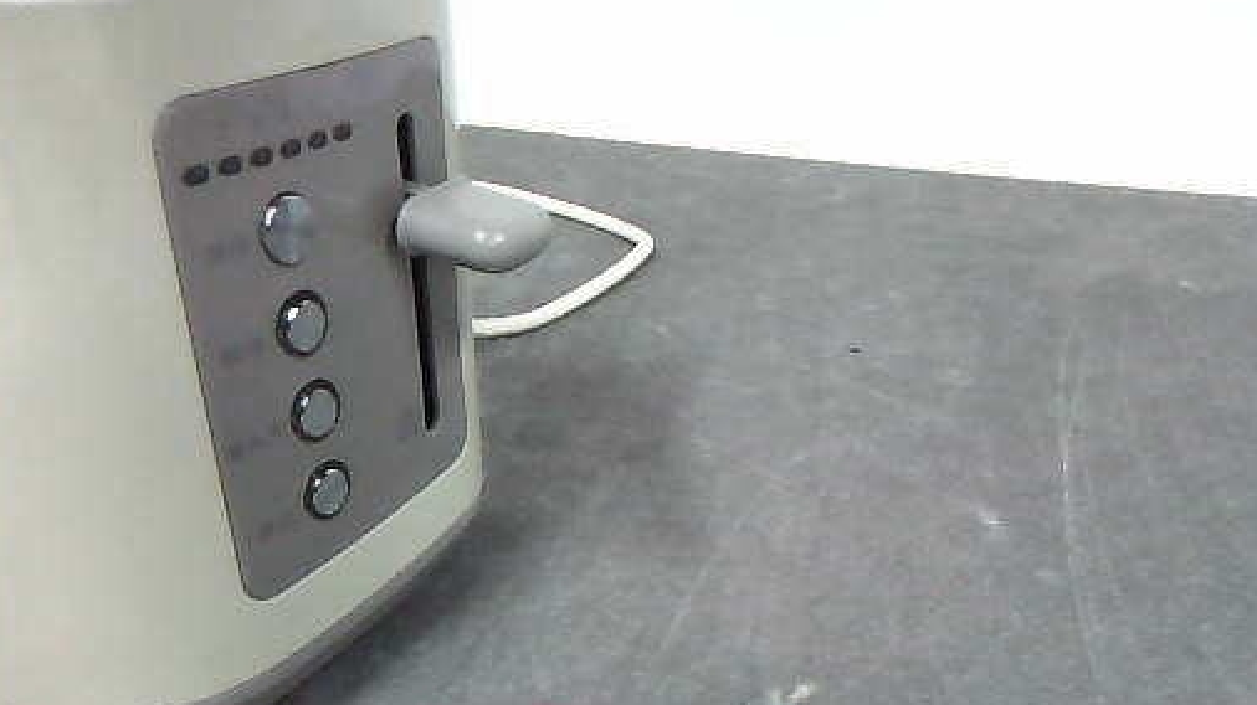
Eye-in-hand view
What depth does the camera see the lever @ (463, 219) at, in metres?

Roughly 0.251 metres from the viewpoint.

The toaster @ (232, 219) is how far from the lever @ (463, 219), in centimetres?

roughly 5.0 centimetres

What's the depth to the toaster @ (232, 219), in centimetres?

It's roughly 21.4 centimetres from the lens.

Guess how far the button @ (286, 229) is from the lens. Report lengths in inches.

Its depth is about 8.9 inches.

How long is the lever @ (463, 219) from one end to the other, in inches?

It measures roughly 1.3 inches.

